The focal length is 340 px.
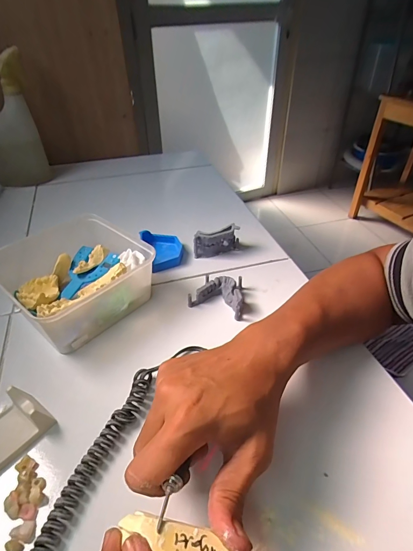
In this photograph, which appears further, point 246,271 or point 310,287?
point 246,271

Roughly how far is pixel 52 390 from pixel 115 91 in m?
0.619

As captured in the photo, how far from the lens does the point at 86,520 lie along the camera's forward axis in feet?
0.866

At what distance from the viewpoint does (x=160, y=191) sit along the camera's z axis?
2.549ft

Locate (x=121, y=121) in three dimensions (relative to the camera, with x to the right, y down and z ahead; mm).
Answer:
(-197, -356, 780)

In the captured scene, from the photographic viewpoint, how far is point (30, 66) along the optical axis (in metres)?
0.659

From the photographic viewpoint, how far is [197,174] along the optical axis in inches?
29.72

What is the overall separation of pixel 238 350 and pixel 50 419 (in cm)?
19.2

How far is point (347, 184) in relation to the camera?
96.31 inches

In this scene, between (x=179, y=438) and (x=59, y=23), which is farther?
(x=59, y=23)

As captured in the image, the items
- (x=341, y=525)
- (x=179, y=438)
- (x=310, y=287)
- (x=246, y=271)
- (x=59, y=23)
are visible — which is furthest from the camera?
(x=59, y=23)

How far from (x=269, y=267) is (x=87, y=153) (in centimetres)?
55.1

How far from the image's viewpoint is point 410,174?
6.189 feet

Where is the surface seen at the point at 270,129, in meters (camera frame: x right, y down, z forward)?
(0.354, -0.808, 1.873)

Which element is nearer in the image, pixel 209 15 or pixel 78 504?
pixel 78 504

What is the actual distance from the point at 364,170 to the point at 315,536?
78.92 inches

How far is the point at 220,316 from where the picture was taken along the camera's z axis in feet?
1.431

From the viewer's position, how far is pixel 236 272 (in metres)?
0.501

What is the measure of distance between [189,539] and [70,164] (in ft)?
2.570

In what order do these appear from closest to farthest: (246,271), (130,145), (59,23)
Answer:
1. (246,271)
2. (59,23)
3. (130,145)

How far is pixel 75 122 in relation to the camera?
74.8 centimetres

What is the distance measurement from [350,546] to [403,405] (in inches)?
5.49

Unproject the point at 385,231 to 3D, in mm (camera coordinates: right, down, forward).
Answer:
(1007, -247, 1897)
